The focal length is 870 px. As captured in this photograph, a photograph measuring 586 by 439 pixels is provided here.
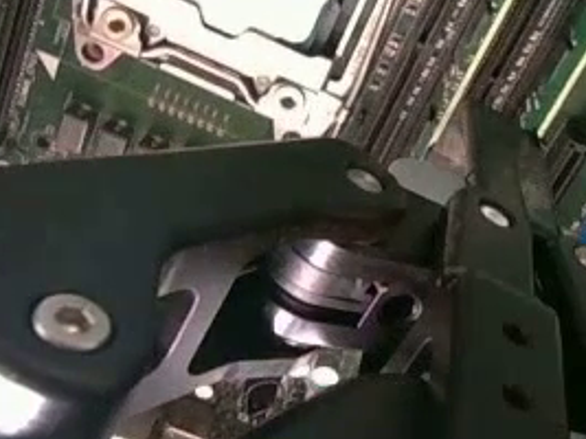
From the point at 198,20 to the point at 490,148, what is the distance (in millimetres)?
99

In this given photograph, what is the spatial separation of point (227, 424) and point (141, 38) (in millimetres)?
123

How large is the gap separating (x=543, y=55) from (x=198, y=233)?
0.144 metres

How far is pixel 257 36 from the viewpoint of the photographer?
0.219 meters

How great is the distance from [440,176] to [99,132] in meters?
0.127

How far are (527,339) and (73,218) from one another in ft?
0.161

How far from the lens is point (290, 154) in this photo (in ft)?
0.383

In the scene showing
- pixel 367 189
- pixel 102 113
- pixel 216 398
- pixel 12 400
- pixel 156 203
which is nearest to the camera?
pixel 12 400

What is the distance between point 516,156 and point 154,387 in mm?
78

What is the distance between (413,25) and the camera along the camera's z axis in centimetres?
21.5

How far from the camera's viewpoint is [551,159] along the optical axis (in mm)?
221

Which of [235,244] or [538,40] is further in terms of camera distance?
[538,40]

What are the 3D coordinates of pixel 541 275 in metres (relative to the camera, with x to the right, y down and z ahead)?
(0.037, 0.008, 0.126)

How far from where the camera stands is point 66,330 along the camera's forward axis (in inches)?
3.05

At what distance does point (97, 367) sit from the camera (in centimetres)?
7.5

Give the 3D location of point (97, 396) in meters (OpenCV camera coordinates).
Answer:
(-0.016, 0.014, 0.074)

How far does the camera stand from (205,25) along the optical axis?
0.727 ft

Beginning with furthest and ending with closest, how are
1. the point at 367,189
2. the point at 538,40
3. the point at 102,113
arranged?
the point at 102,113
the point at 538,40
the point at 367,189

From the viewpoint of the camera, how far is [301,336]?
11.4 cm

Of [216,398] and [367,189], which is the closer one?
[367,189]

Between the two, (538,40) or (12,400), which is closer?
(12,400)

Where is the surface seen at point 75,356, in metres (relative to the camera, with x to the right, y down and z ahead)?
(-0.017, 0.011, 0.075)

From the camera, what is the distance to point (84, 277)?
0.083 metres
